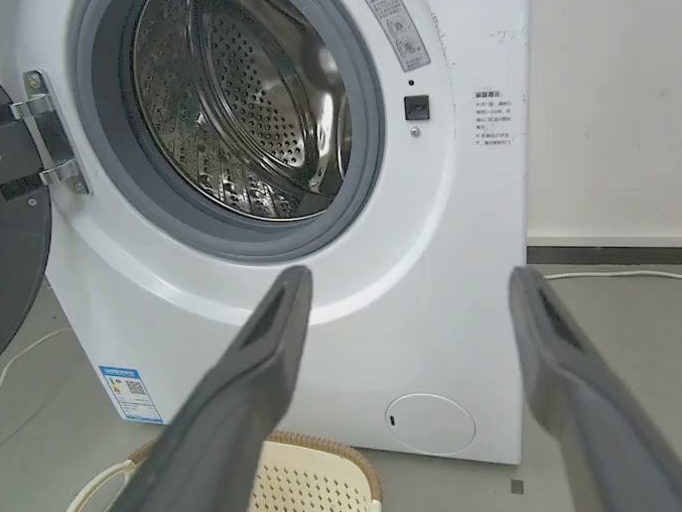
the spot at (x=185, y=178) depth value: 0.667 m.
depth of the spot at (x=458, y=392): 0.575 m.
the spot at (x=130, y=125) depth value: 0.609 m.
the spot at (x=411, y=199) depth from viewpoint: 0.486 m.
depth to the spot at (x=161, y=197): 0.612 m.
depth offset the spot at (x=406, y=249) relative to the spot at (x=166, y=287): -0.133 m.
